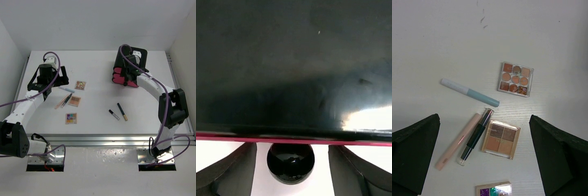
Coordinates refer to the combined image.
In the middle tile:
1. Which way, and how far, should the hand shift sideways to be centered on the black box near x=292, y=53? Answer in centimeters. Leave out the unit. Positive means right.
0.1
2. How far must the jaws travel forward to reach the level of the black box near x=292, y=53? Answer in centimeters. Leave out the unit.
1.0
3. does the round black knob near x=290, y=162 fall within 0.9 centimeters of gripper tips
No.
